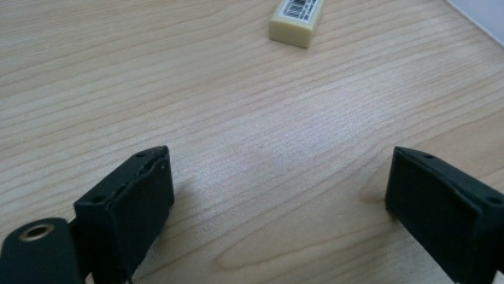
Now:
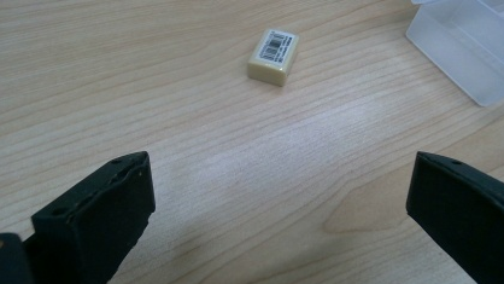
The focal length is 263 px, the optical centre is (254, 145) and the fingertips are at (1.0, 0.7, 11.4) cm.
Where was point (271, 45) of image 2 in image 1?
[296, 3]
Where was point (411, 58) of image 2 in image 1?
[450, 20]
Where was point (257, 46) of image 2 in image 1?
[279, 5]
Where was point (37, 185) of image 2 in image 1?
[42, 148]
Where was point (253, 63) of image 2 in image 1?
[277, 21]
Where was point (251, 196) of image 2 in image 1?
[276, 161]
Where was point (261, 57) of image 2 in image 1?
[285, 14]
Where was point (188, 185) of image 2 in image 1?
[207, 149]
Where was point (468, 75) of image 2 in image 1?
out of view
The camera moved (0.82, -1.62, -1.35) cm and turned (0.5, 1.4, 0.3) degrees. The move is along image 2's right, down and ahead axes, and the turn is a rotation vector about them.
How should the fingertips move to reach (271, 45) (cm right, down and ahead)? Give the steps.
Match in image 1: (296, 3)
Lens distortion: small
Corrected for the turn = (296, 3) rotated by (-0.5, -1.4, -0.3) degrees = (289, 6)
Shift in y = 6 − 45 = -39 px
Pixels from centre = 6 − 145 = -139 px
Depth = (focal length × move down − pixels from centre × move ahead) ÷ shift = (263 × (-1.62) − (-139) × (-1.35)) ÷ (-39) = (-426.06 − 187.65) ÷ (-39) = -613.71 ÷ (-39) = 15.7 cm
Right of the camera = (x − centre x) × depth ÷ focal length = (271 − 254) × 15.7 ÷ 263 = 1.0 cm
Down from the camera = (y − centre y) × depth ÷ focal length = (45 − 145) × 15.7 ÷ 263 = -6.0 cm
From the fingertips = (right, down, depth) − fingertips = (1.0, -6.0, 15.7) − (1.0, 0.7, 11.4) = (0.0, -6.7, 4.3) cm
Between the fingers? no
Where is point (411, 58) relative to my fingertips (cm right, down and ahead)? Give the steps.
Match in image 1: (450, 20)
Lens distortion: small
Corrected for the turn = (450, 20) rotated by (-0.5, -1.4, -0.3) degrees = (439, 24)
Shift in y = 24 − 58 = -34 px
Pixels from centre = 24 − 145 = -121 px
Depth = (focal length × move down − pixels from centre × move ahead) ÷ shift = (263 × (-1.62) − (-121) × (-1.35)) ÷ (-34) = (-426.06 − 163.35) ÷ (-34) = -589.41 ÷ (-34) = 17.3 cm
Right of the camera ≈ 10.5 cm
Down from the camera ≈ -5.8 cm
From the fingertips = (right, down, depth) − fingertips = (10.5, -5.8, 17.3) − (1.0, 0.7, 11.4) = (9.5, -6.5, 5.9) cm
Between the fingers? no
